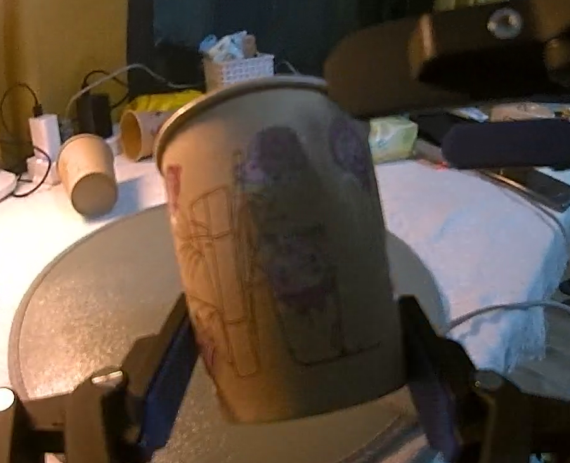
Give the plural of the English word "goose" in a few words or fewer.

Geese

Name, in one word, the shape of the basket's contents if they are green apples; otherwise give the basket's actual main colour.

White

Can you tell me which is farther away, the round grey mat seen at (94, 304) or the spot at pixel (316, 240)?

Of the round grey mat seen at (94, 304) and the spot at pixel (316, 240), the one sitting further away is the round grey mat seen at (94, 304).

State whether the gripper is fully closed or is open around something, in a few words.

Open around a cup

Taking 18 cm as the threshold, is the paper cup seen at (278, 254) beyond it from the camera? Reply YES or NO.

NO

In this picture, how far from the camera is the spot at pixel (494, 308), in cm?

Judging by eye, the spot at pixel (494, 308) is 24.8 cm from the camera.

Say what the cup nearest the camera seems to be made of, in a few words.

Paper or thin card

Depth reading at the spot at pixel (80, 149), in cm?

In camera coordinates, the spot at pixel (80, 149) has a depth of 37.7 cm.

